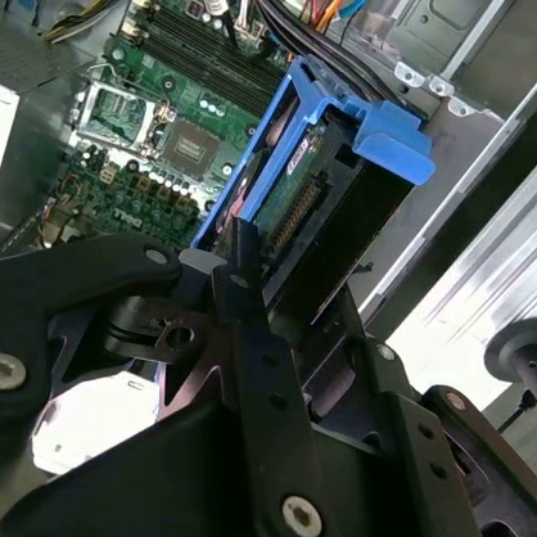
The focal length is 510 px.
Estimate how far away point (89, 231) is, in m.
0.464
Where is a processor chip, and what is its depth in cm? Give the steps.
Position in the image: (192, 148)
Edges: (168, 136), (211, 161)
Apparent size = √((211 − 168)² + (161 − 136)²) = 50 px
Real size ≈ 4.1 cm
Depth = focal length × real size / apparent size = 510 × 4.1 / 50 = 41.8 cm
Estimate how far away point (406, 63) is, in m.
0.258
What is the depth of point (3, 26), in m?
0.351
